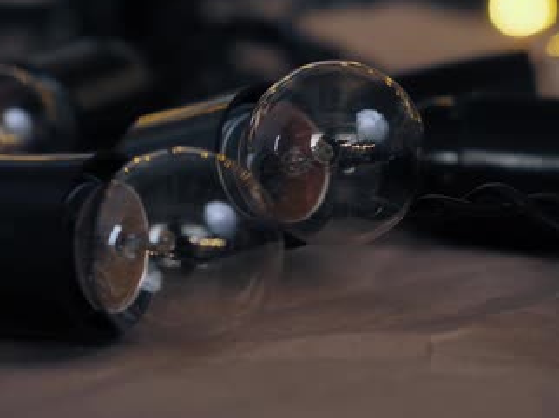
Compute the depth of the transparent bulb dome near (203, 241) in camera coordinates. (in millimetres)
I'd estimate 360 millimetres.
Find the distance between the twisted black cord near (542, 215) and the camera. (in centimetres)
Maybe 36.1 centimetres.
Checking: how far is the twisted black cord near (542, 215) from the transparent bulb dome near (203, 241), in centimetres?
Looks like 7.3 centimetres.
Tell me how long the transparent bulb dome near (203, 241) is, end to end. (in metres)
0.041 metres, roughly.
